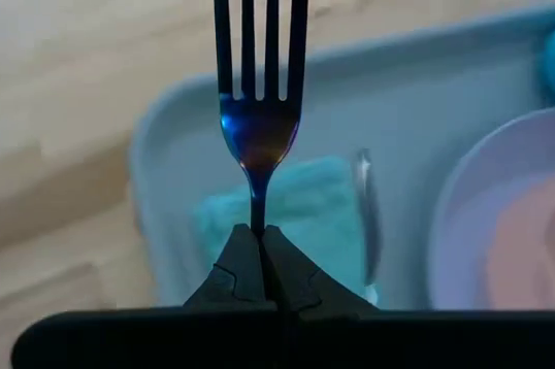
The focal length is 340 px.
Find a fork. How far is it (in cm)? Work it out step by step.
Pixel: (258, 121)
Edge pixels: (221, 118), (299, 118)
Span in pixels = 299 - 221 = 78 px
Physical span ≈ 2.4 cm
Distance from the camera = focal length · physical span / span in pixels = 340 · 2.4 / 78 = 10.5 cm
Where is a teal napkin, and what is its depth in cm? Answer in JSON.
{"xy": [311, 199], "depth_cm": 28.1}
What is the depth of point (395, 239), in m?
0.294
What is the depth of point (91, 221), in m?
0.264
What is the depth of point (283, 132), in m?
0.103
